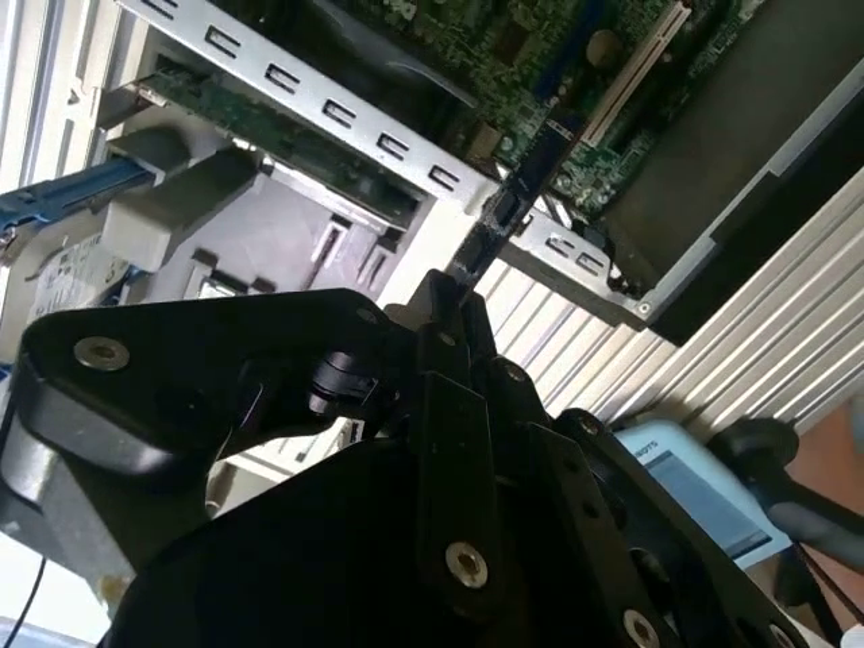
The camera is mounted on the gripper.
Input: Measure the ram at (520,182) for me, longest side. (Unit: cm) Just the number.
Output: 5.4
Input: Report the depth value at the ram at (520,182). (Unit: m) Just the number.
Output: 0.143
